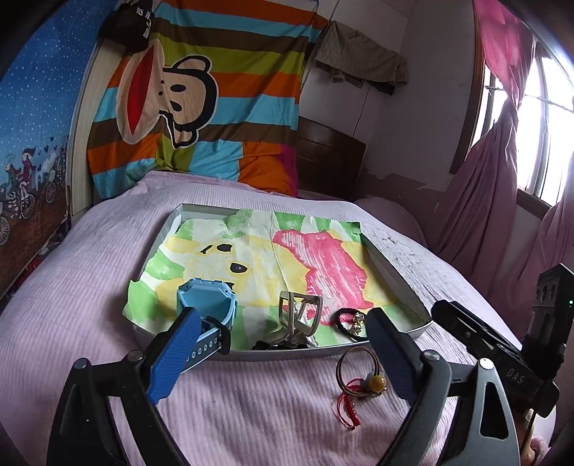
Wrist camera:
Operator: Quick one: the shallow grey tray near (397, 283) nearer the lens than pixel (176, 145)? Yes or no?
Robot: yes
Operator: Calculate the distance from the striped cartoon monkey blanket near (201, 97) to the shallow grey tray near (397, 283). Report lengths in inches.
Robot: 56.0 in
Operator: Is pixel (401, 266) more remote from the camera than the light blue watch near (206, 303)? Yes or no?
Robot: yes
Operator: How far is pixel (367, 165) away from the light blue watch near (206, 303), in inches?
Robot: 71.5 in
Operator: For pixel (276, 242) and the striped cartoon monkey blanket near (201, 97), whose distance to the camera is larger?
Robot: the striped cartoon monkey blanket near (201, 97)
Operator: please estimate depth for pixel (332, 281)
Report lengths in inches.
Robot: 12.5 in
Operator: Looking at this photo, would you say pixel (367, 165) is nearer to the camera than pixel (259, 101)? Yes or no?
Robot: no
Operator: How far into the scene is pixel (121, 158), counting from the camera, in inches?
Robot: 33.5 in
